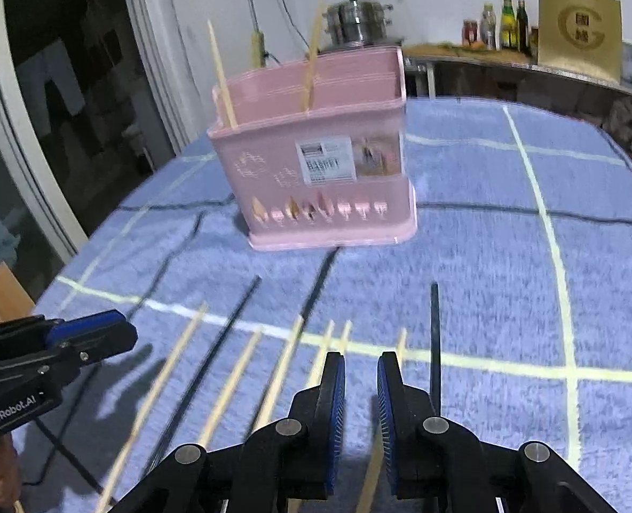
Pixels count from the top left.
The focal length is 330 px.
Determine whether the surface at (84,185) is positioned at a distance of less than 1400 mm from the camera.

no

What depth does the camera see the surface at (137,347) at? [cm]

23 cm

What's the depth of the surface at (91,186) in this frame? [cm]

278 cm

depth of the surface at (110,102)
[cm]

248 cm

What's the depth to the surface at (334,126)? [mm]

202 mm

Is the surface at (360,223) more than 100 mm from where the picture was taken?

yes

